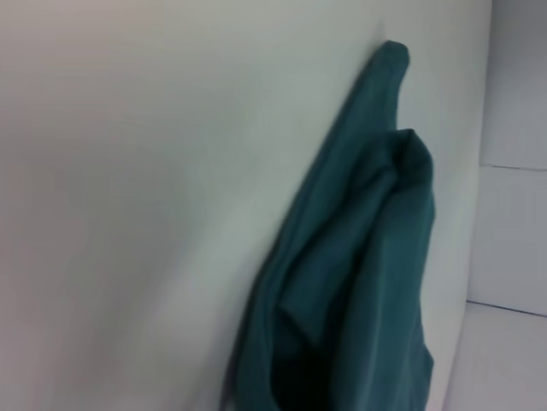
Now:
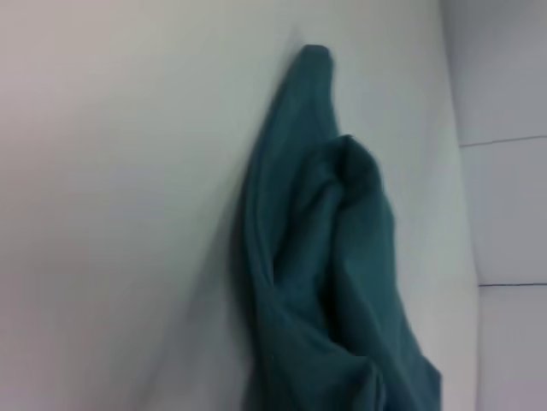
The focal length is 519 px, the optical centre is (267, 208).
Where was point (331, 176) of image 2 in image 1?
[389, 163]
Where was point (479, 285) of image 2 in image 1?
[466, 301]
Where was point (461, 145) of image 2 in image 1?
[481, 164]
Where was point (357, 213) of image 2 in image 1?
[407, 199]
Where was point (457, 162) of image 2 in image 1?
[474, 179]
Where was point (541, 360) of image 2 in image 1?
[511, 382]
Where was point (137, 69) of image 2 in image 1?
[275, 37]
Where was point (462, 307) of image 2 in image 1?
[450, 317]
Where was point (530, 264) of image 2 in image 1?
[520, 291]
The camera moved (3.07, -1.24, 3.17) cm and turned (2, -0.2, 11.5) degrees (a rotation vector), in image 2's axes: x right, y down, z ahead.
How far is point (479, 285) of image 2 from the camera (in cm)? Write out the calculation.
Same point in image 1: (466, 301)
Lens distortion: small
With the camera's turn undone = (466, 301) rotated by (-2, 0.2, -11.5) degrees = (486, 278)
Disparity in x = 486 - 479 = 7 px, too small to triangulate
Depth by eye ≈ 118.5 cm
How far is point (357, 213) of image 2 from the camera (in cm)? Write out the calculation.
Same point in image 1: (407, 199)
Lens distortion: small
With the camera's turn undone = (407, 199) rotated by (-2, 0.2, -11.5) degrees = (406, 189)
Disparity in x = 406 - 357 = 49 px
Pixels from centre = 406 - 267 = 139 px
Depth = (focal length · move right - pixels from centre · move ahead) / disparity = (519 · 3.07 - 139 · 3.17) / 49 = (1593.33 - 440.63) / 49 = 1152.7 / 49 = 23.5 cm
